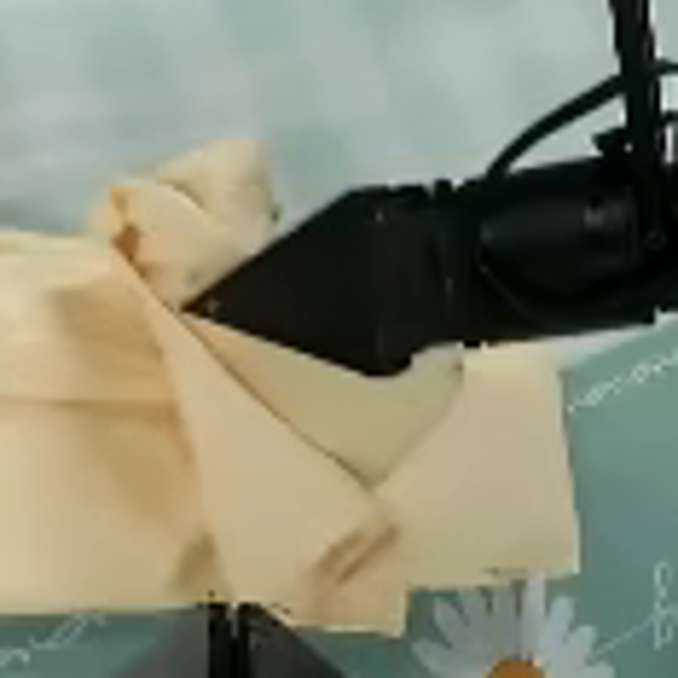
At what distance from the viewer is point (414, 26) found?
704mm

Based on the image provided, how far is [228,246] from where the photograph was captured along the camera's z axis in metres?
0.49

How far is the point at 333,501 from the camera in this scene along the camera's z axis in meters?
0.51

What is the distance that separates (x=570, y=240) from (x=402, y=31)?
294 mm

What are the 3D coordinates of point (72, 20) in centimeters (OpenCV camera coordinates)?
(-11.3, -13.5, 59.7)

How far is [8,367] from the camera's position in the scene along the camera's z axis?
50.6 cm

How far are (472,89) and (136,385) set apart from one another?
0.27 metres

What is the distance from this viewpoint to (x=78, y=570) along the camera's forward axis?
502 millimetres

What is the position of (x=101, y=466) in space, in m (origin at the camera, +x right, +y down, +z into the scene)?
(-0.089, 0.048, 0.519)

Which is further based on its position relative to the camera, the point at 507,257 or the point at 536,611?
the point at 536,611

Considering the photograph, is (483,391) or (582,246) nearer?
(582,246)

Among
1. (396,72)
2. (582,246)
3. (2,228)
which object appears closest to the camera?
(582,246)

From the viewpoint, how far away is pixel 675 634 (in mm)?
674

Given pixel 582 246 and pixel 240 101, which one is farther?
pixel 240 101

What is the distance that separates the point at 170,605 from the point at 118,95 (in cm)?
22.2

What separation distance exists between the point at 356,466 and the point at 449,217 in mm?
113

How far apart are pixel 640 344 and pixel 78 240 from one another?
1.032 ft

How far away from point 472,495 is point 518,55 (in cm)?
27.1

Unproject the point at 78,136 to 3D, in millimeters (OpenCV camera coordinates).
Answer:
(-108, -84, 581)

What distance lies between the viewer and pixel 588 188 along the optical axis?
17.12 inches

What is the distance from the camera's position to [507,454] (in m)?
0.59

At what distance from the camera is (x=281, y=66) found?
651 mm

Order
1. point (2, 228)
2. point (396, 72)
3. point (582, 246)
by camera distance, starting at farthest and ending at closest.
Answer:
point (396, 72), point (2, 228), point (582, 246)
